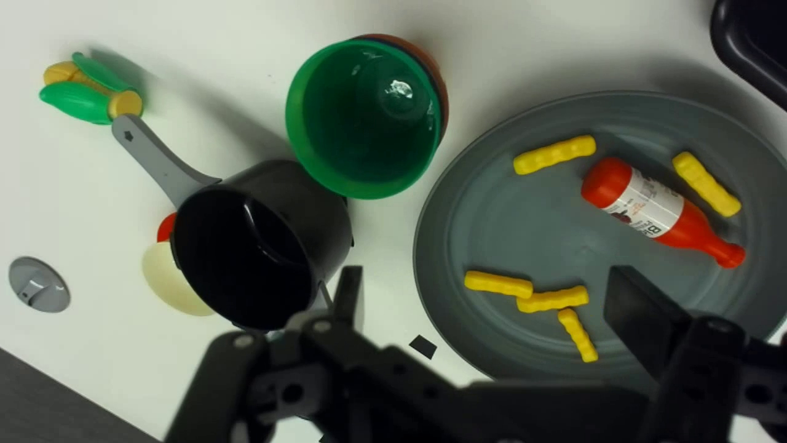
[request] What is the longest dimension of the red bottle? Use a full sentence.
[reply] Measured end to end, the red bottle is approximately 0.108 m.
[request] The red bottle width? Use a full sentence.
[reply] The width of the red bottle is 0.032 m.
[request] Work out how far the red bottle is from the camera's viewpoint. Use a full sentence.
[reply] From where the picture was taken, the red bottle is about 0.281 m away.
